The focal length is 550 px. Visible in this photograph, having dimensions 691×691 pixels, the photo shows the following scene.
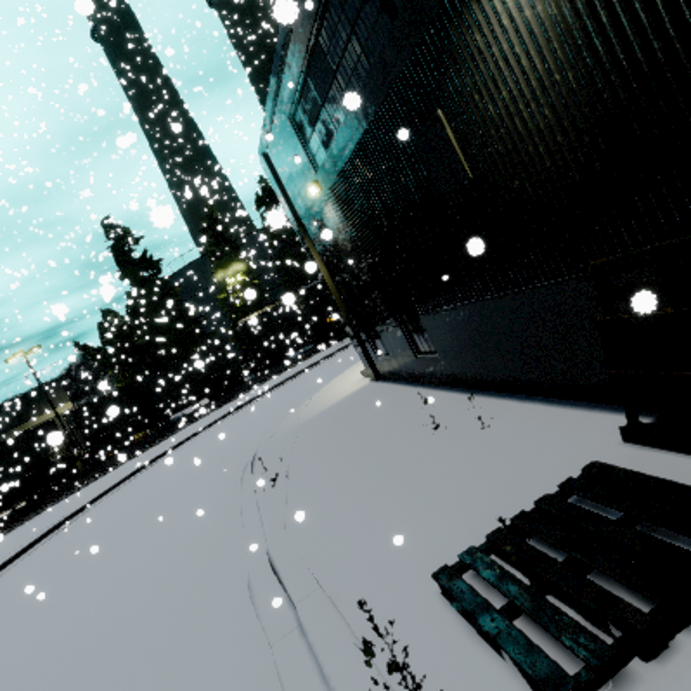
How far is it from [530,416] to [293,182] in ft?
33.9

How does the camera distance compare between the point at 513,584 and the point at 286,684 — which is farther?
the point at 286,684

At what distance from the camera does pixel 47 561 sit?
1750 centimetres

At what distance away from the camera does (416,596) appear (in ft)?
16.8

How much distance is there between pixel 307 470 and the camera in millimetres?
11389

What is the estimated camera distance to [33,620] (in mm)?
12100

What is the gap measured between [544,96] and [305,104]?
7874 millimetres

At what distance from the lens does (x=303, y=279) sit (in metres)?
53.2

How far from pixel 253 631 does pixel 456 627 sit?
3222mm

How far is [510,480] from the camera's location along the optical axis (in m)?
6.33

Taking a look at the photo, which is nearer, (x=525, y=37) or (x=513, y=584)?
(x=513, y=584)

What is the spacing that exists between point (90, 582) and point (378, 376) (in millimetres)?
8875

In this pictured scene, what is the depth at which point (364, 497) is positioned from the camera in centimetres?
825

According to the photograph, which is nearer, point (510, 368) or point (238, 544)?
point (510, 368)

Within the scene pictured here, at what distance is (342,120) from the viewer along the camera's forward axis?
10.7 m

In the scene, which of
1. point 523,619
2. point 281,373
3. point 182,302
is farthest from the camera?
point 182,302

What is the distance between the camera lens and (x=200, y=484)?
1722 cm

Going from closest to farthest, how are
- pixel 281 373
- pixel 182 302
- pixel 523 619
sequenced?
pixel 523 619
pixel 281 373
pixel 182 302

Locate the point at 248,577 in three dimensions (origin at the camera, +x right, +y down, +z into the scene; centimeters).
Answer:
(-134, 329, 822)

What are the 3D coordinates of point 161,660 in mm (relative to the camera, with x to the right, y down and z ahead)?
(-2241, 3903, 7306)

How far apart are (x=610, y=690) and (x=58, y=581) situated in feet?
47.7

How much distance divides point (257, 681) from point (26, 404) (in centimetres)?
4767

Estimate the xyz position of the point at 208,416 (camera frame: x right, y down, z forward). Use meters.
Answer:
(-8.51, 4.43, 36.29)
